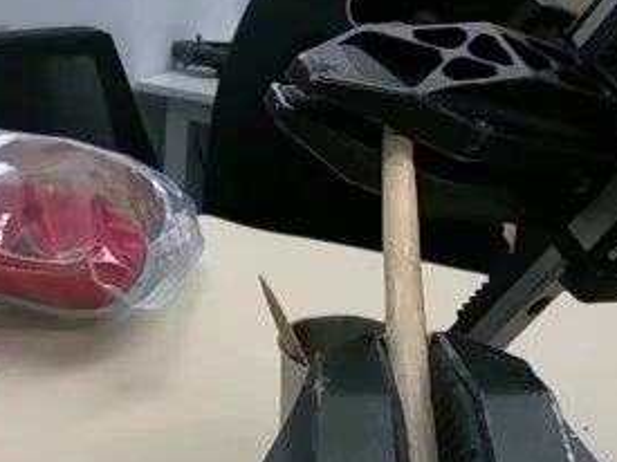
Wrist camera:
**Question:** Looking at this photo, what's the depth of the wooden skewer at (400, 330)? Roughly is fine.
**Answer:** 0.10 metres

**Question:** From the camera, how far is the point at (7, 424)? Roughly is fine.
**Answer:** 0.42 metres

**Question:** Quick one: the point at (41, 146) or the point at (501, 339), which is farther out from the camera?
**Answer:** the point at (41, 146)

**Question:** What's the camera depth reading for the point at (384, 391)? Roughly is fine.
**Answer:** 0.08 metres

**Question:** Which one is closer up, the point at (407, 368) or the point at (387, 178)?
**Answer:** the point at (407, 368)

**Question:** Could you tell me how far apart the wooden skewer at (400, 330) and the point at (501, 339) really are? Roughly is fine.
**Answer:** 0.12 metres

